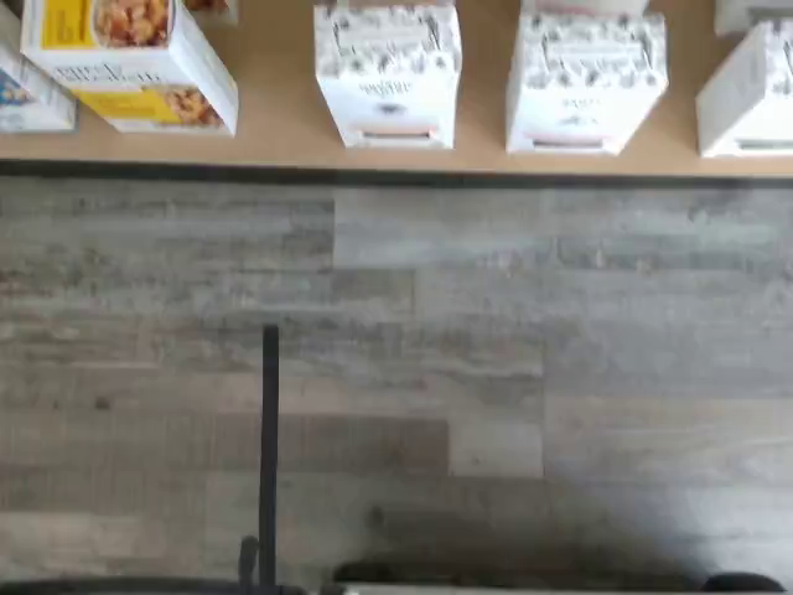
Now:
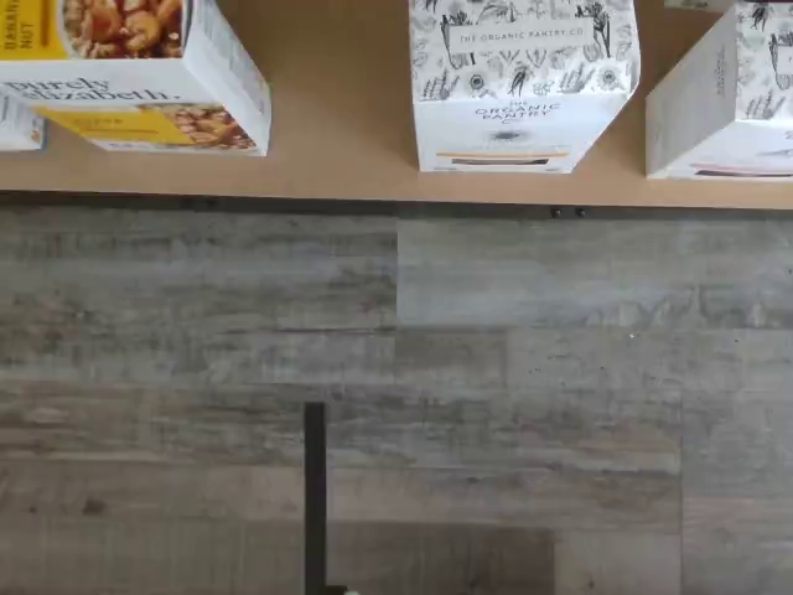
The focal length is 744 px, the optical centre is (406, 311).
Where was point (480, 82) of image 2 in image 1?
[358, 65]
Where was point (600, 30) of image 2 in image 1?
[432, 32]
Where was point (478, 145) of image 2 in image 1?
[374, 119]
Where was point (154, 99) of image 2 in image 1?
[151, 81]
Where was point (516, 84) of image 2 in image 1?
[381, 67]
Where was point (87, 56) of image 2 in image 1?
[107, 47]
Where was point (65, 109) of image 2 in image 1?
[92, 90]
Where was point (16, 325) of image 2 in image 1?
[49, 267]
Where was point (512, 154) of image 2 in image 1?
[401, 127]
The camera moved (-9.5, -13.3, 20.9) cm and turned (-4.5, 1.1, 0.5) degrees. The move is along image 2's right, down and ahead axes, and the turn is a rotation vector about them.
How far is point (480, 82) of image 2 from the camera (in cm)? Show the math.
Same point in image 1: (358, 65)
Lens distortion: small
Without the rotation = (358, 65) rotated by (4.5, -1.1, -0.5) degrees = (340, -2)
Disparity in x = 340 - 480 = -140 px
Pixels from centre = 340 - 406 = -66 px
Depth = (focal length × move right - pixels from centre × move ahead) / disparity = (744 × (-9.5) - (-66) × 20.9) / (-140) = (-7068 - (-1379.4)) / (-140) = -5688.6 / (-140) = 40.6 cm
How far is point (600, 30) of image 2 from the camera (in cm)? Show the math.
Same point in image 1: (432, 32)
Lens distortion: small
Without the rotation = (432, 32) rotated by (4.5, -1.1, -0.5) degrees = (416, -37)
Disparity in x = 416 - 600 = -184 px
Pixels from centre = 416 - 406 = 10 px
Depth = (focal length × move right - pixels from centre × move ahead) / disparity = (744 × (-9.5) - 10 × 20.9) / (-184) = (-7068 - 209) / (-184) = -7277 / (-184) = 39.5 cm
